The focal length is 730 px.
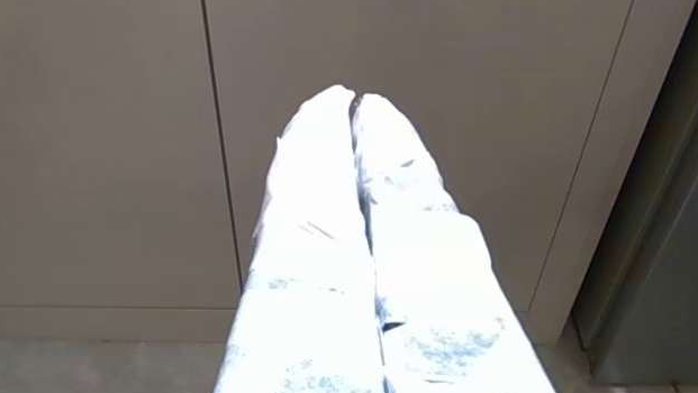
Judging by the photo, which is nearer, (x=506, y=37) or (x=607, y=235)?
(x=506, y=37)

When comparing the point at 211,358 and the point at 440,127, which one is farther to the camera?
the point at 211,358

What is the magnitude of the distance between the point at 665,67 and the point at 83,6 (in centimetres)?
65.4

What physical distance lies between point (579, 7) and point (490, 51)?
0.10 m

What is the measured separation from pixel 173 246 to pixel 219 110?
282 millimetres

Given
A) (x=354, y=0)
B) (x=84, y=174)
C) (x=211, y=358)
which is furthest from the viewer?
(x=211, y=358)

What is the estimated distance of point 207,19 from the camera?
30.92 inches

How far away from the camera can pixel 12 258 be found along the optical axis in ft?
3.55

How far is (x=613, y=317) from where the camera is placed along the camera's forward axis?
1108mm

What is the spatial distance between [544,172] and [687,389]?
1.679ft

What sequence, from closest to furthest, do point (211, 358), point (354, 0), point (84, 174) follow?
point (354, 0)
point (84, 174)
point (211, 358)

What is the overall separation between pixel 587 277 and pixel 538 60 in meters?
0.45

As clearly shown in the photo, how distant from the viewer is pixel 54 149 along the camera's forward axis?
91.7cm

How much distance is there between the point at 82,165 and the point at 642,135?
28.01 inches

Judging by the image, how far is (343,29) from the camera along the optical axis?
2.637ft

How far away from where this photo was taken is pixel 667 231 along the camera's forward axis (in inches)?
36.78

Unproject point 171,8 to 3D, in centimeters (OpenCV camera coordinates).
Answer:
(-19.3, -20.4, 77.2)

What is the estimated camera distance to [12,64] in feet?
2.67

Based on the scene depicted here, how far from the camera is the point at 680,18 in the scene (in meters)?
0.81

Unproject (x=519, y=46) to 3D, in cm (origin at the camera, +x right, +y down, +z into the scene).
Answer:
(18.8, -16.9, 83.0)

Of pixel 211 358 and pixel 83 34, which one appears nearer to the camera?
pixel 83 34

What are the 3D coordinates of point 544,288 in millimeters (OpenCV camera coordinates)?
(297, 139, 1165)

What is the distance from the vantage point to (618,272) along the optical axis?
106.1 cm
